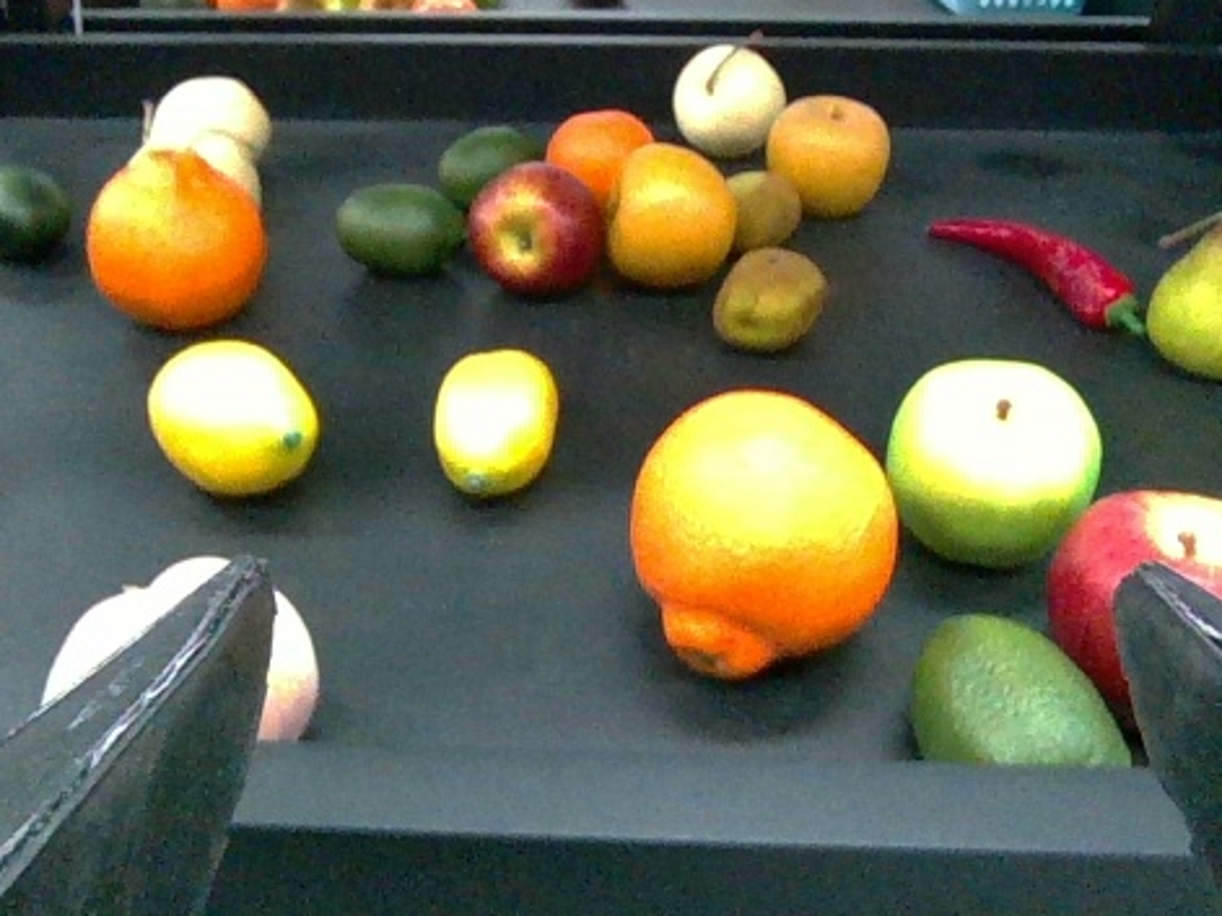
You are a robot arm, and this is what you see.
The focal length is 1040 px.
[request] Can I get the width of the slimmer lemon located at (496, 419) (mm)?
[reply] 60 millimetres
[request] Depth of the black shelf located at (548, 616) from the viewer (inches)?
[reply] 16.4 inches
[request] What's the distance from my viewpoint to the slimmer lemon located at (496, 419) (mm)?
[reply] 474 millimetres
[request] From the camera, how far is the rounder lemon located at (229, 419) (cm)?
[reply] 45.3 centimetres
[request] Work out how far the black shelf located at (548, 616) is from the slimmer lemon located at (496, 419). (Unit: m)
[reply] 0.100 metres
